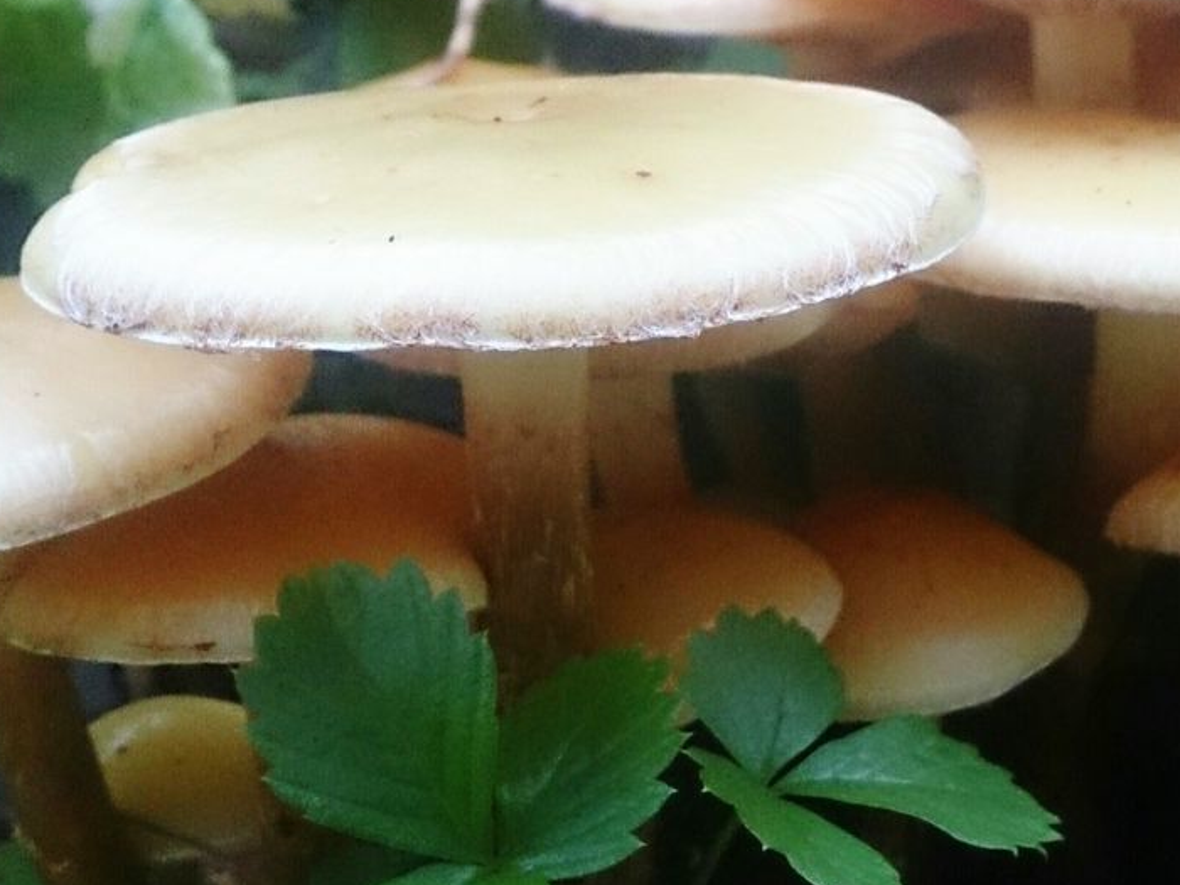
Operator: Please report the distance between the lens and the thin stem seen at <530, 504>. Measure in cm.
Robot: It's roughly 17.2 cm from the lens.
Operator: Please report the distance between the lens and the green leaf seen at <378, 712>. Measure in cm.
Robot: It's roughly 14.9 cm from the lens.
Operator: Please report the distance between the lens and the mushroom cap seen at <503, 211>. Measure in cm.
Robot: It's roughly 13.8 cm from the lens.
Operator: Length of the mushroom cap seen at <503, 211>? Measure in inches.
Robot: I'd guess 2.3 in.
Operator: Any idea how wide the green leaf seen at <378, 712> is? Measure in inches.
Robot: Around 0.7 in, I'd say.
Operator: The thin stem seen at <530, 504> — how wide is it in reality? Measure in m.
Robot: About 0.008 m, judging by the image.
